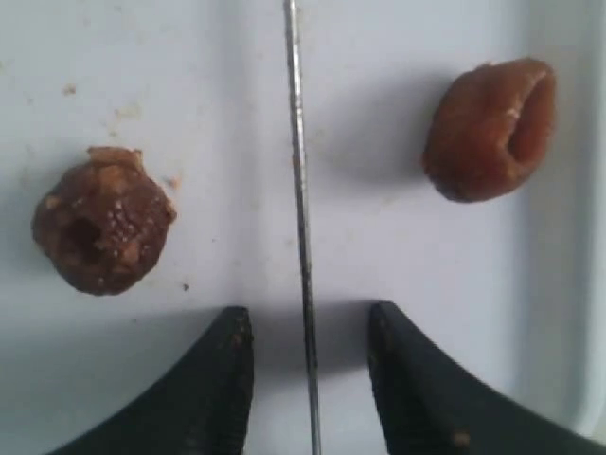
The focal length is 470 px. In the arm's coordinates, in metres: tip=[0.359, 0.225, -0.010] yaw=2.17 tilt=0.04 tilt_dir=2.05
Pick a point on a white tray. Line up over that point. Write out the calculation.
White tray: at (180, 81)
Spot straight below the gripper: (307, 337)
Error right in the image: about -0.029 m
Error up in the image: about 0.064 m
Image right, in the arm's axes = (cos(yaw), sin(yaw)) = (cos(2.17), sin(2.17)) = (-0.564, 0.826)
Image up, in the arm's axes = (-sin(yaw), cos(yaw)) = (-0.826, -0.564)
Move = error right * image right + error up * image up = -0.029 * (-0.564, 0.826) + 0.064 * (-0.826, -0.564) = (-0.037, -0.060) m
New position = tip + move = (0.359, 0.225) + (-0.037, -0.060) = (0.322, 0.165) m
Length of the move = sqrt((-0.037)^2 + (-0.060)^2) = 0.070 m
Lined up already (within 0.02 m)? 0.070 >= 0.02, so no
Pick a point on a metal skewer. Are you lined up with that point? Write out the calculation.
Metal skewer: at (294, 52)
Spot straight below the gripper: (307, 337)
Error right in the image: about -0.004 m
Error up in the image: about 0.070 m
Image right, in the arm's axes = (cos(yaw), sin(yaw)) = (cos(2.17), sin(2.17)) = (-0.564, 0.826)
Image up, in the arm's axes = (-sin(yaw), cos(yaw)) = (-0.826, -0.564)
Move = error right * image right + error up * image up = -0.004 * (-0.564, 0.826) + 0.070 * (-0.826, -0.564) = (-0.056, -0.043) m
New position = tip + move = (0.359, 0.225) + (-0.056, -0.043) = (0.303, 0.182) m
Length of the move = sqrt((-0.056)^2 + (-0.043)^2) = 0.071 m
Lined up (within 0.02 m)? 0.071 >= 0.02, so no
